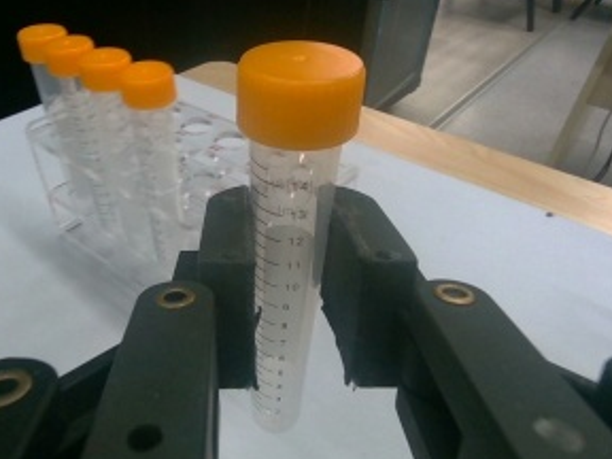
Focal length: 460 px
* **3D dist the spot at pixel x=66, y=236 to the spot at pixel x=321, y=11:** 1187 millimeters
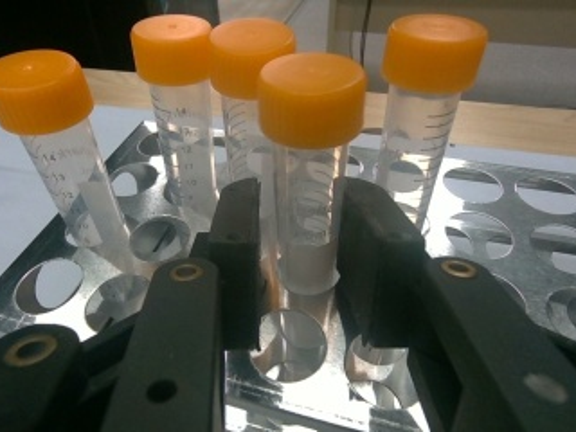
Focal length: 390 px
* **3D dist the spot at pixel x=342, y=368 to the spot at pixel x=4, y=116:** 91 millimeters
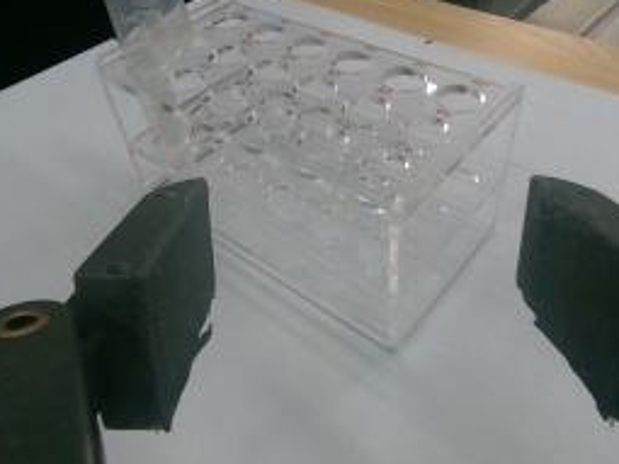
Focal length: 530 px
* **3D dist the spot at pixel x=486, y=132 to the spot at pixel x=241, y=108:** 87 millimeters
